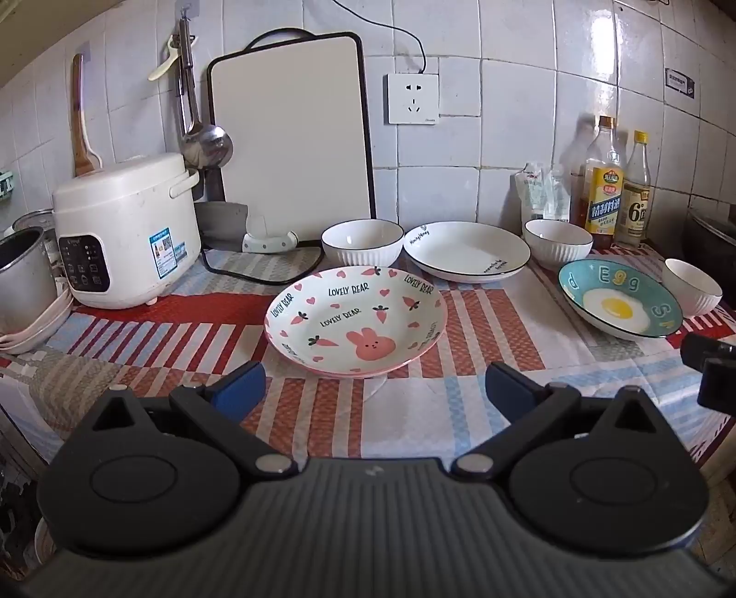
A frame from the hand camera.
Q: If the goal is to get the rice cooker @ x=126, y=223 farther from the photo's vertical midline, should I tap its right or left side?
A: Right
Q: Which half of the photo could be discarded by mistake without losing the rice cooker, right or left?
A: Right
